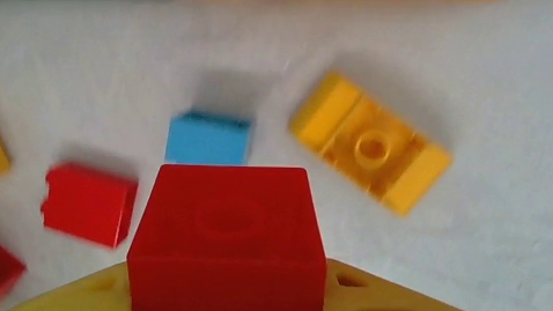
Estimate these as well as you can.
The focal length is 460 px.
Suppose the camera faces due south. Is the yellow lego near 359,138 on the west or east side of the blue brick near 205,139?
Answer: west
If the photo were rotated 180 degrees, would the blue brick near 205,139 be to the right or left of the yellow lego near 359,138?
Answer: right
